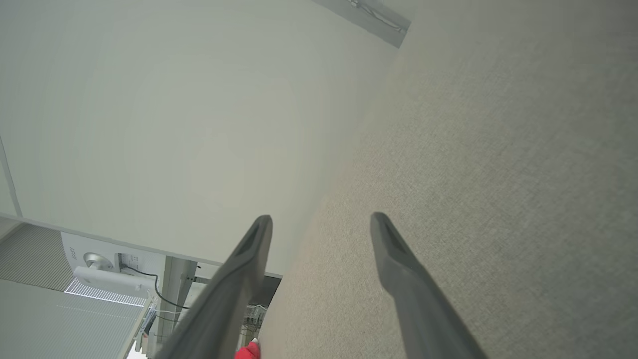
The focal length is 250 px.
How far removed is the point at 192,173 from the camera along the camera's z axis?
0.780 m

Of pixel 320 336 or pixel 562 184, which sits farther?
pixel 320 336

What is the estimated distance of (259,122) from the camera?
2.352 ft

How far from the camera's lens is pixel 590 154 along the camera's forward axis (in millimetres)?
118

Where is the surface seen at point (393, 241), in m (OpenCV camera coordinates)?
(0.027, 0.016, 0.091)

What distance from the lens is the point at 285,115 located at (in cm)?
71.3

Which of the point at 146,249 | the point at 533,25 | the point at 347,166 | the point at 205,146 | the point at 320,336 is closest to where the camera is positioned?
the point at 533,25

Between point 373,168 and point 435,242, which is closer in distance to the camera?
point 435,242

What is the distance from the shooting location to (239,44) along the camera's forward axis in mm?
611

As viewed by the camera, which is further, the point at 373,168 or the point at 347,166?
the point at 347,166

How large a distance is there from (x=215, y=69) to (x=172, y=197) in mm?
439

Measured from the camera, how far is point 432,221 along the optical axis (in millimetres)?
198

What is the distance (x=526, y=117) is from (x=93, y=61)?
0.869m

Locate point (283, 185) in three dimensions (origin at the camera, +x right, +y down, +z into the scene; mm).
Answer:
(-118, -48, 830)

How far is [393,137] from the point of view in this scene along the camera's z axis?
11.54 inches

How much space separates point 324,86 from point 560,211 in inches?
25.52

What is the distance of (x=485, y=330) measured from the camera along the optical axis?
5.60 inches

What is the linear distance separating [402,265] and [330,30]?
0.694 m

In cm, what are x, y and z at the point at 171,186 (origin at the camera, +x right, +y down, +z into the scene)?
(-48.0, -4.3, 79.4)

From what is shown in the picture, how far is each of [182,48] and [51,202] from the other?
673 mm

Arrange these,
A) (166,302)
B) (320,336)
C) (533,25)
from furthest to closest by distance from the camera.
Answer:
(166,302)
(320,336)
(533,25)

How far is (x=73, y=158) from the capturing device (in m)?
0.712

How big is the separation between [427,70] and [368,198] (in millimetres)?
159
